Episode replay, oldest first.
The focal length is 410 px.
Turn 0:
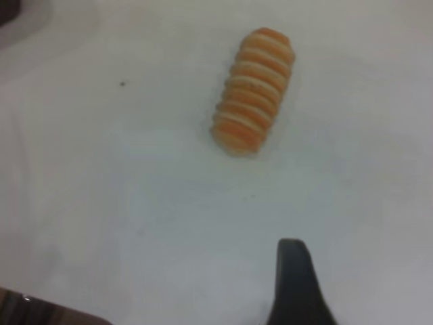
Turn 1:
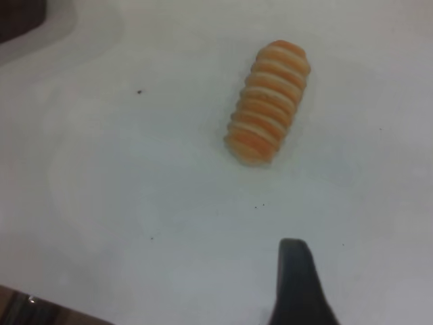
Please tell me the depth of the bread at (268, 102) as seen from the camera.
The bread at (268, 102) sits about 423 millimetres away.
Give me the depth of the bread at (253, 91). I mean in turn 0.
It's 418 millimetres away.
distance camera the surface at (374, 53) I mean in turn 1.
About 487 millimetres.
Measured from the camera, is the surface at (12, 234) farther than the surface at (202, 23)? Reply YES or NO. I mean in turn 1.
NO
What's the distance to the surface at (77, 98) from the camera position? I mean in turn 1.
About 475 millimetres from the camera.
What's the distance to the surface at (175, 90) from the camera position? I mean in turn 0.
It's 465 millimetres away.
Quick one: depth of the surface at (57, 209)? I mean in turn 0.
About 420 millimetres from the camera.
